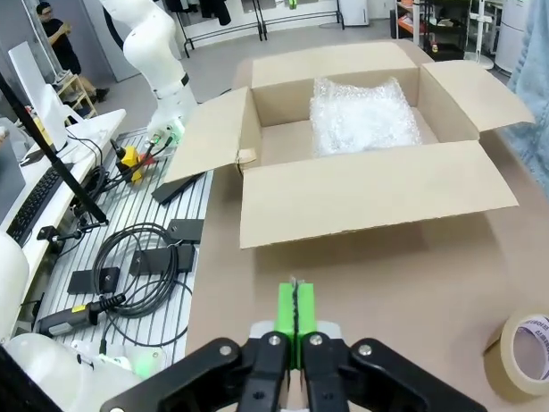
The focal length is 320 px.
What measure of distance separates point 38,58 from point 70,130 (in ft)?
8.379

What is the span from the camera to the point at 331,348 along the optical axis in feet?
0.319

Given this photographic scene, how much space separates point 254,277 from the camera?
16.92 inches

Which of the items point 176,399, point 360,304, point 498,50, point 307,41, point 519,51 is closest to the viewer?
point 176,399

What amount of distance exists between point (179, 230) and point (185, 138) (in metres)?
0.254

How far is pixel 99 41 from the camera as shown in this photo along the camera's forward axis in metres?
3.750

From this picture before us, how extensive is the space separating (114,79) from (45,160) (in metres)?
3.870

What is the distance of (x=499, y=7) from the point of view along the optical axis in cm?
221.4

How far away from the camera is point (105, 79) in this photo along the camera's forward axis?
172.35 inches

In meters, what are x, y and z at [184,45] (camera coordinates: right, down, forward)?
(-1.274, -2.272, 3.983)

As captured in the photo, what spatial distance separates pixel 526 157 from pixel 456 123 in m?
0.233

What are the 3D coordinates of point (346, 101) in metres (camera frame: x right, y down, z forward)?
(0.129, -0.187, 0.539)

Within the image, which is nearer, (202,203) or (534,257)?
(534,257)

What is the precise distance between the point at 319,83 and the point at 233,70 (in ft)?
9.790

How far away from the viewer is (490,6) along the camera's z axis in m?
2.361

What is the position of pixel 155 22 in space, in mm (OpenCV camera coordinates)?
(-318, -490, 713)

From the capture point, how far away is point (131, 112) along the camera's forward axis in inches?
121.30

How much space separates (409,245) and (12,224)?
107.5 centimetres

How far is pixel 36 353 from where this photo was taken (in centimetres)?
28.1

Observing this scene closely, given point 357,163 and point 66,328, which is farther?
point 66,328

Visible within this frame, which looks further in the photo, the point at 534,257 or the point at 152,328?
the point at 152,328

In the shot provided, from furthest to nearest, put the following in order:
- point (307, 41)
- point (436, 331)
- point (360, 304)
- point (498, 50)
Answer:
1. point (307, 41)
2. point (498, 50)
3. point (360, 304)
4. point (436, 331)

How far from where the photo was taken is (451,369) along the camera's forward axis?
290 mm
